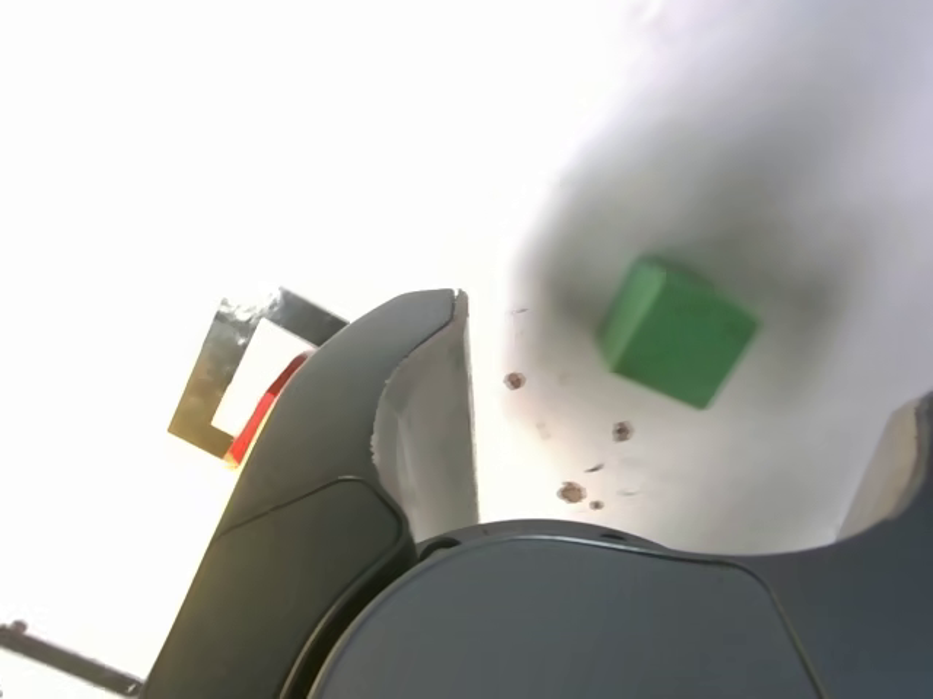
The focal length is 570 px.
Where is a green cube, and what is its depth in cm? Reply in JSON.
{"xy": [680, 329], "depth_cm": 19.6}
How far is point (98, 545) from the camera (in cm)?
29.9
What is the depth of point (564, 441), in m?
0.261
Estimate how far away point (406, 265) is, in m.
0.235
